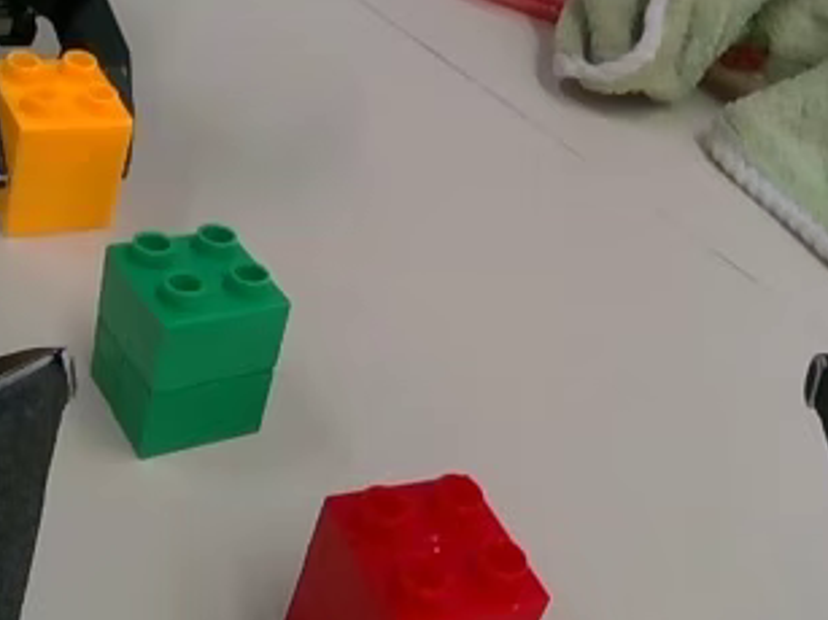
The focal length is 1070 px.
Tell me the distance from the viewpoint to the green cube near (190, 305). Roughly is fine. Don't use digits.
twenty-two centimetres
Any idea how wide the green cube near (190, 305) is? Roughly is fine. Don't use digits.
four centimetres
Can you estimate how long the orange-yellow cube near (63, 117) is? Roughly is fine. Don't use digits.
five centimetres
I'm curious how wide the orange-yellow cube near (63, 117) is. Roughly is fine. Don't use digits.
three centimetres
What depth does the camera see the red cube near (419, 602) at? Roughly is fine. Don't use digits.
eighteen centimetres
